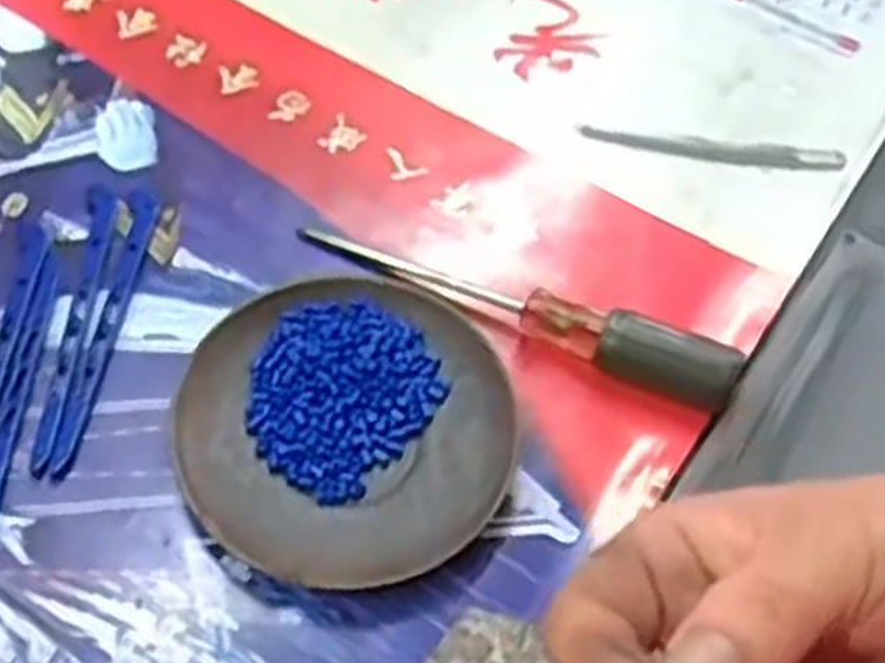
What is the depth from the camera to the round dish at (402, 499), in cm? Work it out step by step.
Edge pixels: (168, 429), (519, 426)
True size parallel to the image plane ≈ 12.1 cm
Apparent size = √((519 - 168)² + (429 - 426)²) = 351 px
Focal length ≈ 1140 px
Distance from the camera = focal length × true size / apparent size = 1140 × 12.1 / 351 = 39.3 cm
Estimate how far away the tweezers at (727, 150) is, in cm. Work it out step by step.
Edge pixels: (582, 136), (846, 162)
True size parallel to the image plane ≈ 10.6 cm
Apparent size = √((846 - 582)² + (162 - 136)²) = 265 px
Distance from the camera = focal length × true size / apparent size = 1140 × 10.6 / 265 = 45.6 cm
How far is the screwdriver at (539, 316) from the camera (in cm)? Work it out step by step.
Edge pixels: (306, 227), (732, 391)
True size parallel to the image plane ≈ 16.4 cm
Apparent size = √((732 - 306)² + (391 - 227)²) = 456 px
Distance from the camera = focal length × true size / apparent size = 1140 × 16.4 / 456 = 41.0 cm
